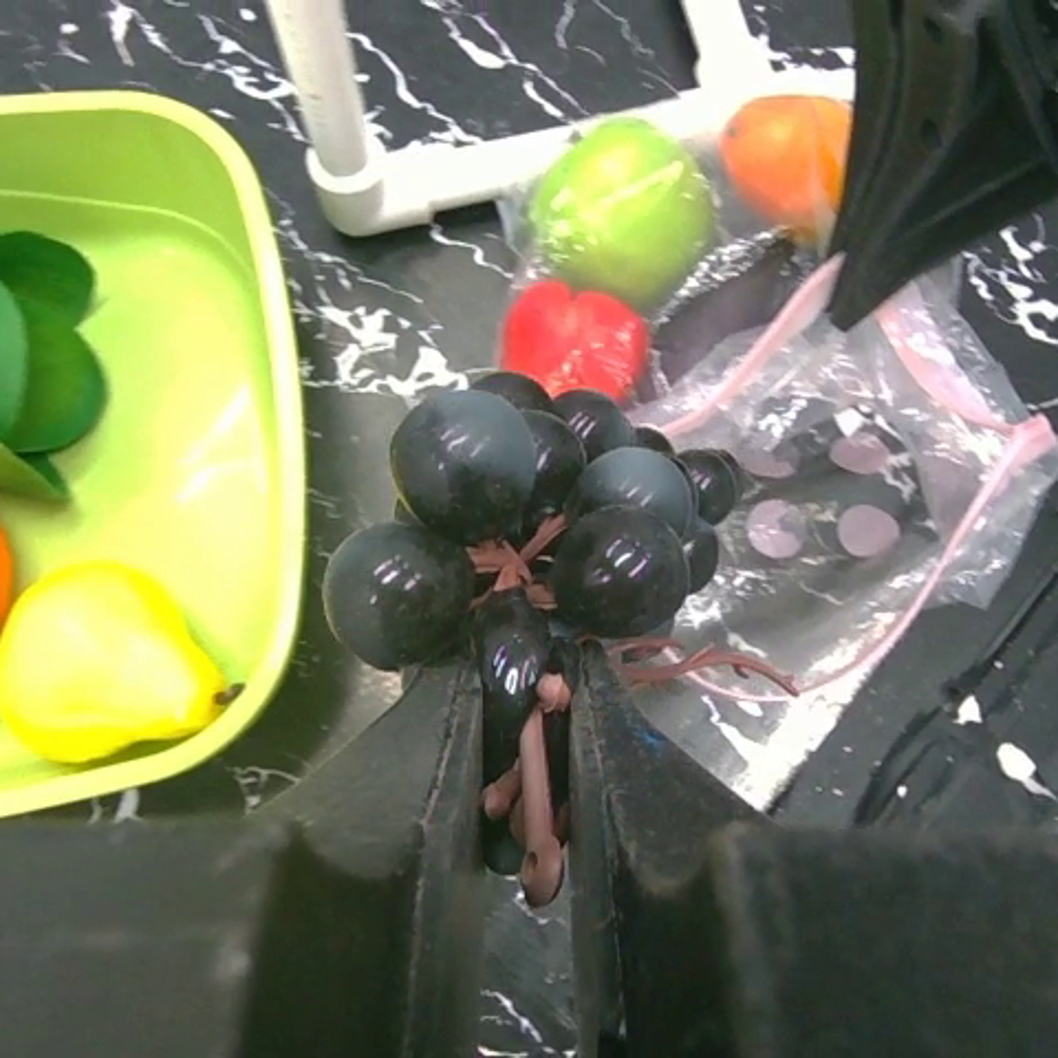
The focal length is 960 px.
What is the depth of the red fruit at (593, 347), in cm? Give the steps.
Real size ≈ 5.8 cm
Endpoints: (506, 323), (644, 362)
Size in pixels = √((644 - 506)² + (362 - 323)²) = 143 px
Distance = focal length × real size / size in pixels = 960 × 5.8 / 143 = 38.9 cm
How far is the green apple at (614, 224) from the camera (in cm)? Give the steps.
Real size ≈ 7.4 cm
Endpoints: (562, 277), (688, 151)
Size in pixels = √((688 - 562)² + (277 - 151)²) = 178 px
Distance = focal length × real size / size in pixels = 960 × 7.4 / 178 = 39.9 cm
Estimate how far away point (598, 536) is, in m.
0.129
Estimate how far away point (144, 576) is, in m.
0.367
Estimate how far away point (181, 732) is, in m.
0.341
